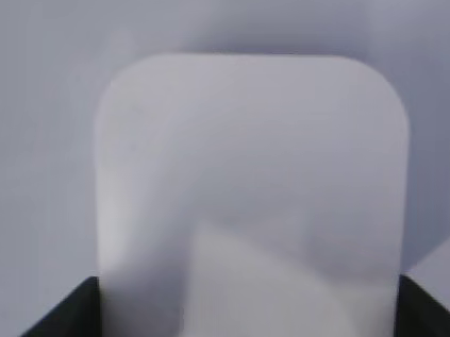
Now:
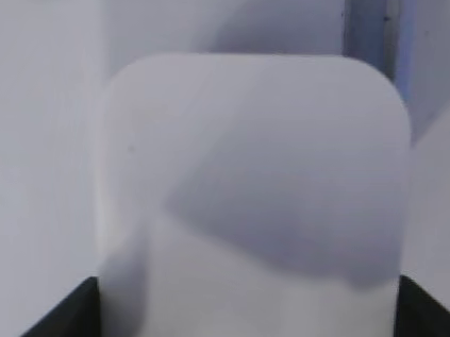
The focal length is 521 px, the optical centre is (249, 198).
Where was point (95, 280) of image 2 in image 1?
on the gripper
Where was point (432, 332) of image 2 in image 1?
on the gripper
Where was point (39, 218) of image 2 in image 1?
out of view
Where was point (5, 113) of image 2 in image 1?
out of view
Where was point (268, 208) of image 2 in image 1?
out of view
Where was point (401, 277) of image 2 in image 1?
on the gripper
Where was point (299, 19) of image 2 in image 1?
out of view
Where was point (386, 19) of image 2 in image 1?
out of view
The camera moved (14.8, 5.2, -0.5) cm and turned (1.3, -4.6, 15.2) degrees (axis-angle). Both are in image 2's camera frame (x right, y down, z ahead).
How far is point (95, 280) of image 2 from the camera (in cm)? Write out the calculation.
Same point in image 1: it moves with the camera, so can't triangulate
Depth by eye ≈ 11.3 cm
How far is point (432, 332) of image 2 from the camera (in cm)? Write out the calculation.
Same point in image 1: it moves with the camera, so can't triangulate
Depth by eye ≈ 9.1 cm
